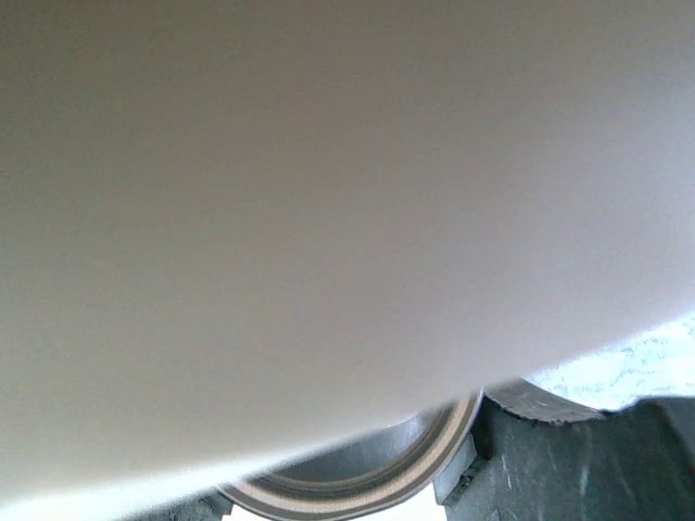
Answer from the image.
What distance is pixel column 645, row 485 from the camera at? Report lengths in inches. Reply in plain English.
Pixel column 645, row 485 lies at roughly 1 inch from the camera.
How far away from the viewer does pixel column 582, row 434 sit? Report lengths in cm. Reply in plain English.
Pixel column 582, row 434 sits 3 centimeters from the camera.
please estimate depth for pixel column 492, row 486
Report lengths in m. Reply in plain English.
The z-distance from the camera to pixel column 492, row 486 is 0.03 meters.
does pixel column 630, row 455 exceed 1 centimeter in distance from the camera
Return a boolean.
True
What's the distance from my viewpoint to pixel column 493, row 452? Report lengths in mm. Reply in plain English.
The estimated depth of pixel column 493, row 452 from the camera is 31 millimeters.
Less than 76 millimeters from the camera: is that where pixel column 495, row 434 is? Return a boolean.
True
